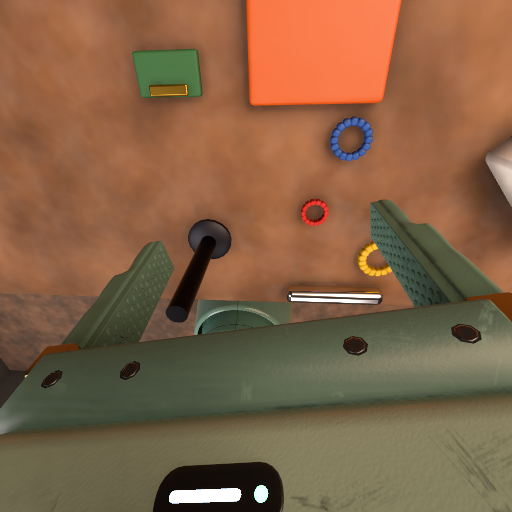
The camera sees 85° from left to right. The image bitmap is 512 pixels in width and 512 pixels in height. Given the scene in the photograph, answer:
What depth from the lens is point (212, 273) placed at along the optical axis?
0.395 meters

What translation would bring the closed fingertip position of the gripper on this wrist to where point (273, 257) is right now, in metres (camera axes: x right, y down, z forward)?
(0.019, 0.012, 0.221)

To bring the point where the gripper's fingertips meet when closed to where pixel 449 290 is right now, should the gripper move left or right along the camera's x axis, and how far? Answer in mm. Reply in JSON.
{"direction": "right", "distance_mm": 51}

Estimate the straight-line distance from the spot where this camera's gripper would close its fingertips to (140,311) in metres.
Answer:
0.071

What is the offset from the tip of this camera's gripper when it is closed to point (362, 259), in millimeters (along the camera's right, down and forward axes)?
(130, 14, 201)

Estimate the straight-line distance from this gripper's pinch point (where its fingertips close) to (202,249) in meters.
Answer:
0.183

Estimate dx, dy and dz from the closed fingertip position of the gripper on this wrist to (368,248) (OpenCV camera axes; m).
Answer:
(0.134, 0.000, 0.192)

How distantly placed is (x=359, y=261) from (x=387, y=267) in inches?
1.46

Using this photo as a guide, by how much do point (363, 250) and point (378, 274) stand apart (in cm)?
4.2

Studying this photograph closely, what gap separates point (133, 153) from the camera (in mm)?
314

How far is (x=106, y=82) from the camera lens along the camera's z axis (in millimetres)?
279

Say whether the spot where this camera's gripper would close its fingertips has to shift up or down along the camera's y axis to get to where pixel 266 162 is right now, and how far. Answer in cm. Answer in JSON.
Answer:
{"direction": "up", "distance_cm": 9.3}

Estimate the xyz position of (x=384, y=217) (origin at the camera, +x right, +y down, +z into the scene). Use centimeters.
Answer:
(5.6, -1.7, 12.3)

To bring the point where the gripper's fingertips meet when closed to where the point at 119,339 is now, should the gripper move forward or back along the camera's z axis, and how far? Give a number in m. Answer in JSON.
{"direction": "back", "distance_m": 0.044}

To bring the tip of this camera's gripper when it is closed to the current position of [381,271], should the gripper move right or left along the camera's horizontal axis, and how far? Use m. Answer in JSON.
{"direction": "right", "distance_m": 0.157}

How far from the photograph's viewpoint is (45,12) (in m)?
0.254

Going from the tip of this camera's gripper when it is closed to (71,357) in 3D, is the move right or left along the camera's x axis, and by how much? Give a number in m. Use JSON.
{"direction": "left", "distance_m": 0.052}

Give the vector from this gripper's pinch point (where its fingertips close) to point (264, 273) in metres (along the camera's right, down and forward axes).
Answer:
(0.007, 0.034, 0.236)

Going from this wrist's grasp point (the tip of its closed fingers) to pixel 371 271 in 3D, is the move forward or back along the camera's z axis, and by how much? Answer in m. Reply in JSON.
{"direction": "forward", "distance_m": 0.210}
